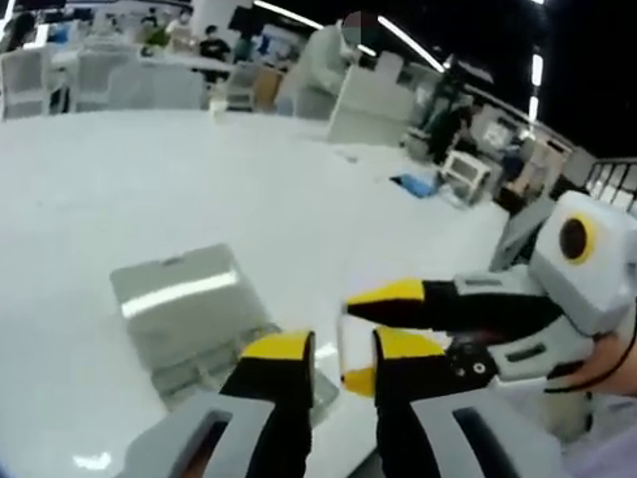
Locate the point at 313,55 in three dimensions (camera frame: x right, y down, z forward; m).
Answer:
(-0.046, -1.044, 1.340)

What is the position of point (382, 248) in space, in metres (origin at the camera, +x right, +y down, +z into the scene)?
(0.145, 0.022, 0.623)

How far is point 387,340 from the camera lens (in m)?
0.100

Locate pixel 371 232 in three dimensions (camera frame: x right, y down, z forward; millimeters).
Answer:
(130, -15, 669)

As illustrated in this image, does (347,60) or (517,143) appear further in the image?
(517,143)

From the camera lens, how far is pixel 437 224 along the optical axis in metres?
0.854

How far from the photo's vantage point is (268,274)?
446 mm

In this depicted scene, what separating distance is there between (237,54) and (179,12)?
96.02 inches

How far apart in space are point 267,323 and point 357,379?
8.60 inches

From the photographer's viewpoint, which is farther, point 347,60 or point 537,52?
point 537,52

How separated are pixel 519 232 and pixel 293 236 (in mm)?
944

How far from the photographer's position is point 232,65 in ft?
7.863

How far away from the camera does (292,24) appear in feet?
13.346

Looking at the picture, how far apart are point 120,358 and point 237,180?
508 mm

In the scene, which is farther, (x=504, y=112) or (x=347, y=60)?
(x=504, y=112)

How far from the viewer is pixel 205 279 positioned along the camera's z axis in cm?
32.1

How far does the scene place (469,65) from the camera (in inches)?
155.29

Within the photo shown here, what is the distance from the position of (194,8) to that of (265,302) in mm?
5642

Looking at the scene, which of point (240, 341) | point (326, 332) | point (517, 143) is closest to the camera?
point (240, 341)

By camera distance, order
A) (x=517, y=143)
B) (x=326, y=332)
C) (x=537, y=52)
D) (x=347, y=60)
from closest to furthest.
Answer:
1. (x=326, y=332)
2. (x=347, y=60)
3. (x=537, y=52)
4. (x=517, y=143)

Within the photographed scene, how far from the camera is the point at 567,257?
0.354ft

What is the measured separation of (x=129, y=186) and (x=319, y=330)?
1.555 feet

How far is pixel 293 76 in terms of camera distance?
143.0 cm
